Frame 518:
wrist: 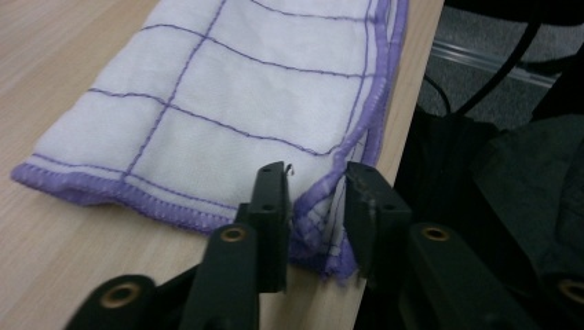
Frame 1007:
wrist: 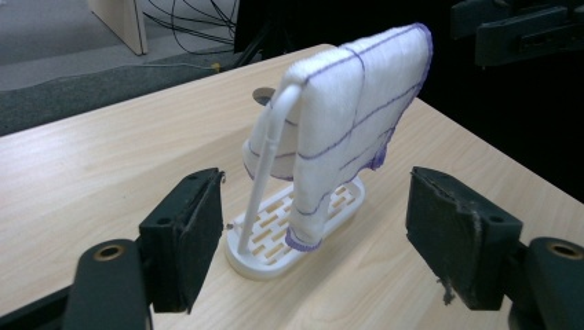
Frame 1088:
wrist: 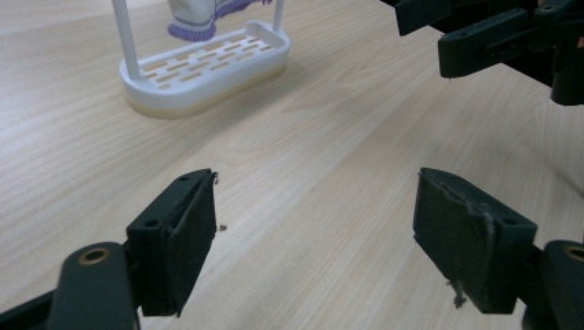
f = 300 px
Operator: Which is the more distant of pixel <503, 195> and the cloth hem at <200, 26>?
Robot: pixel <503, 195>
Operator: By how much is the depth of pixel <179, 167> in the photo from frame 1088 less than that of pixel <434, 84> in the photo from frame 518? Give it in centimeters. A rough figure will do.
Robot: 82
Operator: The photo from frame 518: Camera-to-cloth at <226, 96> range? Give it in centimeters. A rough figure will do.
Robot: 14
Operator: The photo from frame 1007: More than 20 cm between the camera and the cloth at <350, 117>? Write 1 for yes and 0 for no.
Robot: 0
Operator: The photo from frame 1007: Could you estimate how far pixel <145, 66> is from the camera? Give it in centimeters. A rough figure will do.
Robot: 147
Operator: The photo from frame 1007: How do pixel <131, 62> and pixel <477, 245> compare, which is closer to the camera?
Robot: pixel <477, 245>
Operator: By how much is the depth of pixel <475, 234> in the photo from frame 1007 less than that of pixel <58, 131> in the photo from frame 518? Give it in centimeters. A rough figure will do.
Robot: 5
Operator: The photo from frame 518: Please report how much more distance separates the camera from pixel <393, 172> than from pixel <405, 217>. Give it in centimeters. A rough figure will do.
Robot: 6
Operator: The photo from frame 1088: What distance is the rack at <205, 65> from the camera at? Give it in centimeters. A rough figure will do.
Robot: 27
